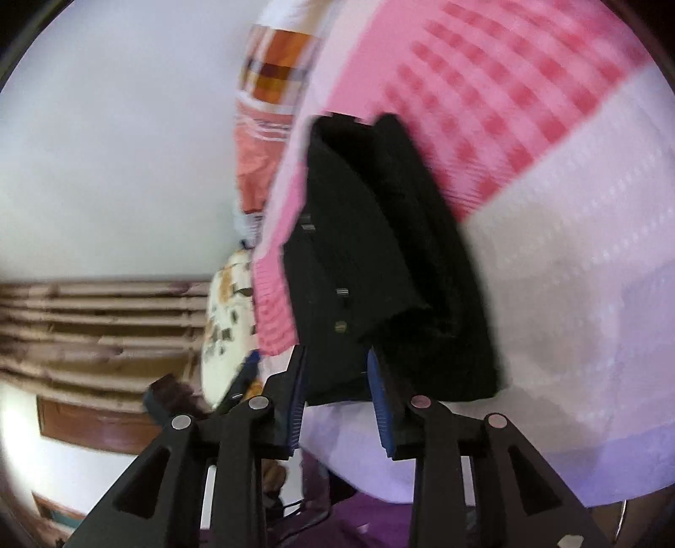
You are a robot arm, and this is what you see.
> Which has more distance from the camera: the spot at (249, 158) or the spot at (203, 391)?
the spot at (203, 391)
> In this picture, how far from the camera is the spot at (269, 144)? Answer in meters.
0.523m
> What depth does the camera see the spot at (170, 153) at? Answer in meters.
0.603m
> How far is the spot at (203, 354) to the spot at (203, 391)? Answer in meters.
0.228m
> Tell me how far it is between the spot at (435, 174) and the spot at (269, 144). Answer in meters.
0.509m
